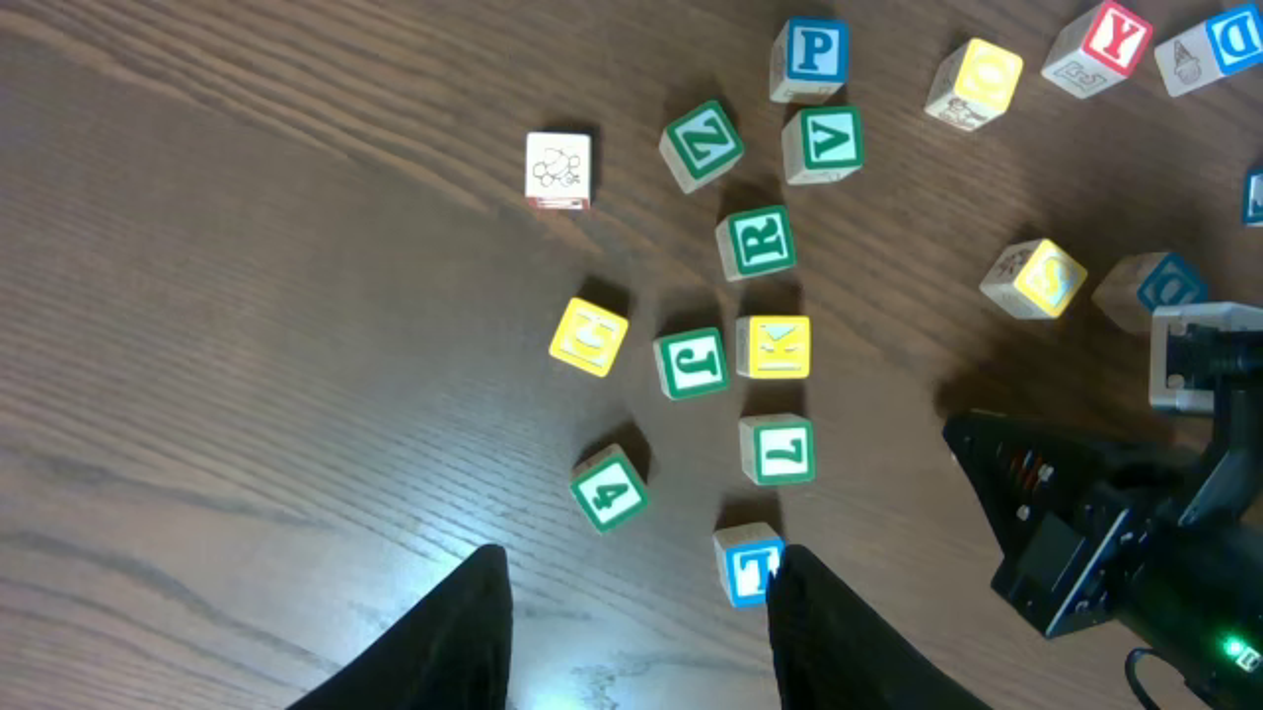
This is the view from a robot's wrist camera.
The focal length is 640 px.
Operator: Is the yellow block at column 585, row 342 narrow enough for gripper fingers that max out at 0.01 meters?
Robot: No.
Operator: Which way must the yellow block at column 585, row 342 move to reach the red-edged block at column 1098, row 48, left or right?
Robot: Right.
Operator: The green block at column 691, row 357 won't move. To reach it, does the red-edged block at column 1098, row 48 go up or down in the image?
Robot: Down.
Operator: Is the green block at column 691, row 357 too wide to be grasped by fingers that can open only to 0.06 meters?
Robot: No.
